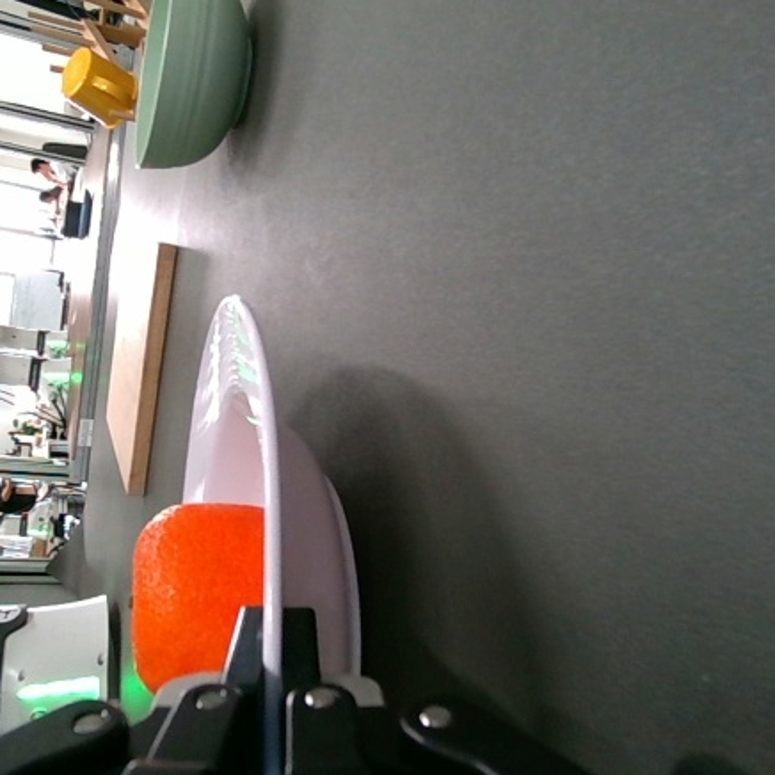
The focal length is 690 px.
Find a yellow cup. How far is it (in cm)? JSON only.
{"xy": [95, 82], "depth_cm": 82.1}
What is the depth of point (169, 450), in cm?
55.6
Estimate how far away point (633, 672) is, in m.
0.12
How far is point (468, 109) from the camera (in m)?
0.19
